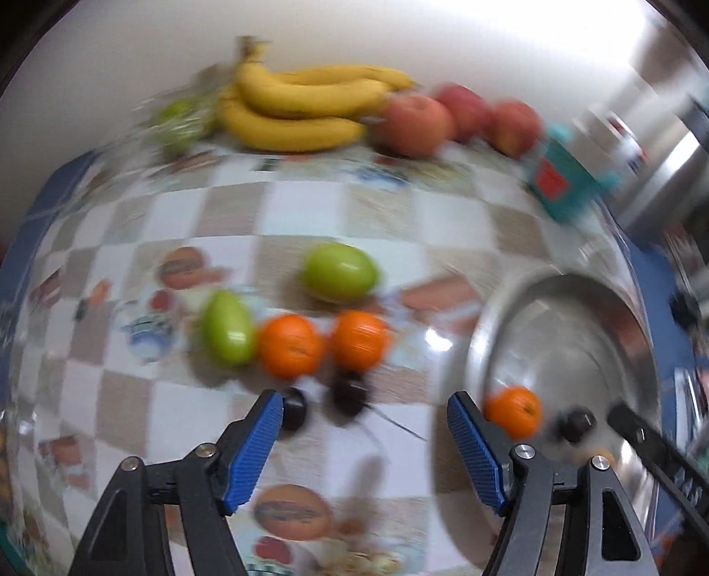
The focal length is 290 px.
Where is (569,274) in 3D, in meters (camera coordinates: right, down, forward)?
(0.176, -0.016, 0.185)

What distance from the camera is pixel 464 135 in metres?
0.285

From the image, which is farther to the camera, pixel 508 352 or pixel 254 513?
pixel 508 352

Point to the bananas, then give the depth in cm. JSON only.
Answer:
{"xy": [302, 108], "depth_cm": 23.4}

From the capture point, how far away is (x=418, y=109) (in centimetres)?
23.2

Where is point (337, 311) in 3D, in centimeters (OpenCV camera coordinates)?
(-1.2, 1.6, 19.4)

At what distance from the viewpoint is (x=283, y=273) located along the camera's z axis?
20.6 cm

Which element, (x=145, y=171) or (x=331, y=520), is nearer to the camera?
(x=331, y=520)

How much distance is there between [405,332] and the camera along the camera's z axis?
189mm

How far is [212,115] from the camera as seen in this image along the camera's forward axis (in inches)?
10.26

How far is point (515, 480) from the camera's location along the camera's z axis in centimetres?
5.6

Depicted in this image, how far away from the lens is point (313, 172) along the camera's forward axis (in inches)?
9.99

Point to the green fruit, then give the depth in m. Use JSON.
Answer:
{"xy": [180, 122], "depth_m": 0.241}

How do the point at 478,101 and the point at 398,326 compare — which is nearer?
the point at 398,326

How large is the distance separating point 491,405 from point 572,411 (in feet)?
0.277

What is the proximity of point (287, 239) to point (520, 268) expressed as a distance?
0.197m

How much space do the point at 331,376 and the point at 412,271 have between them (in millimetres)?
97

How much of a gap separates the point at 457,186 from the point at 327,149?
0.453 feet

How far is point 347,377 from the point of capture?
156mm
